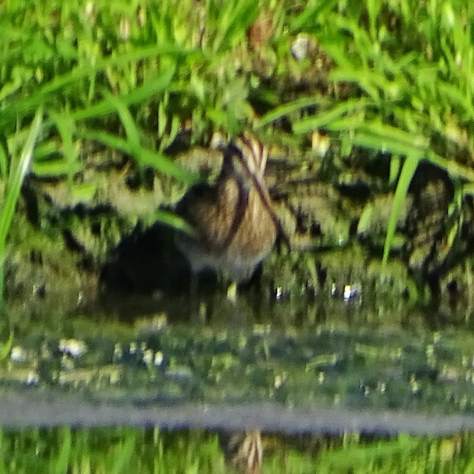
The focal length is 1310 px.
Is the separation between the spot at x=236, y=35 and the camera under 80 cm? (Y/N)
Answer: N
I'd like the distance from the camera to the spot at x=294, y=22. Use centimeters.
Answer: 114.4 cm
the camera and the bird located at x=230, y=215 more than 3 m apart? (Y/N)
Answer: N
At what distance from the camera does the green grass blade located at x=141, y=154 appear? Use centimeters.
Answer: 106.7 cm
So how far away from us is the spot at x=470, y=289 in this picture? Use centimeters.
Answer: 112.4 cm
